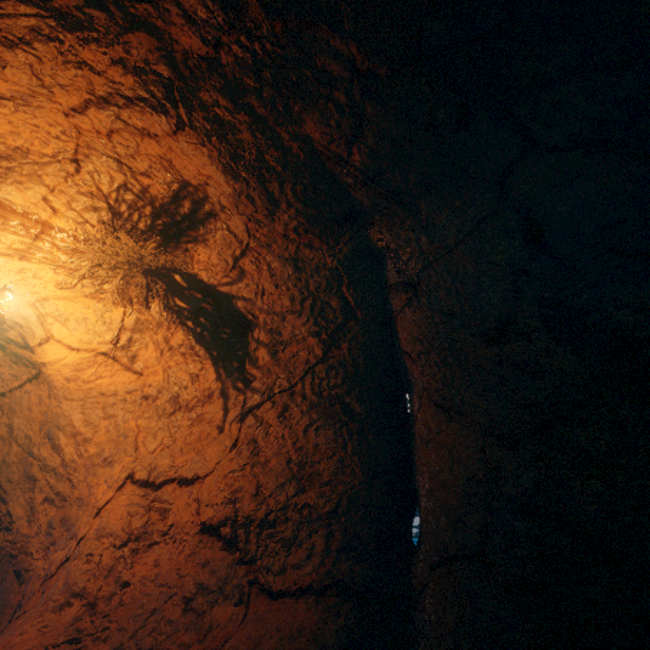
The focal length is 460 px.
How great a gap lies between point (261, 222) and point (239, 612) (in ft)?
12.2

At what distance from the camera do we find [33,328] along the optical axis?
6.11 m

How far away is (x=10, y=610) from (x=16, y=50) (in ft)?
19.3

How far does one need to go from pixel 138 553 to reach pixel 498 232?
4881 millimetres

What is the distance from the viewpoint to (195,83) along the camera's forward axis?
395cm

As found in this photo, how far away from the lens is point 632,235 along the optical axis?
4022 mm

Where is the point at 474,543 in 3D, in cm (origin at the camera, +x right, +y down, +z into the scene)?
(110, 160, 318)

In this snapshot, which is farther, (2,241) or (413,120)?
(2,241)

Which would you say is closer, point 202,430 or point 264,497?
point 264,497

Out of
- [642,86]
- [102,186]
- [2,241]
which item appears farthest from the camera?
[2,241]

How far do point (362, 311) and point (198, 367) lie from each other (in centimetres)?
225

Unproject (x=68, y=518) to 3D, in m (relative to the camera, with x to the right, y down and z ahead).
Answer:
(-3.26, 2.49, 5.77)

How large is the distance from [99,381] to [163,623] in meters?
3.28

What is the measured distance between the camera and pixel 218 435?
5209 mm

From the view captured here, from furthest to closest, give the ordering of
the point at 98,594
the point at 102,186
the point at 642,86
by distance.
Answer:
the point at 102,186
the point at 98,594
the point at 642,86

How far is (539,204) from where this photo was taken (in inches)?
173

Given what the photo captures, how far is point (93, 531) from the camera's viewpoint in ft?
16.2

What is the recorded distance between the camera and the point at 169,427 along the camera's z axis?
5704 millimetres

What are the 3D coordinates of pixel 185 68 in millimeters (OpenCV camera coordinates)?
(-1098, -2022, 3882)

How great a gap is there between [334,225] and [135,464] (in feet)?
11.9

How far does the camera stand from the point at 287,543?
382cm

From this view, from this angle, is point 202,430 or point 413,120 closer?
point 413,120

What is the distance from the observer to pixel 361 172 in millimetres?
4431
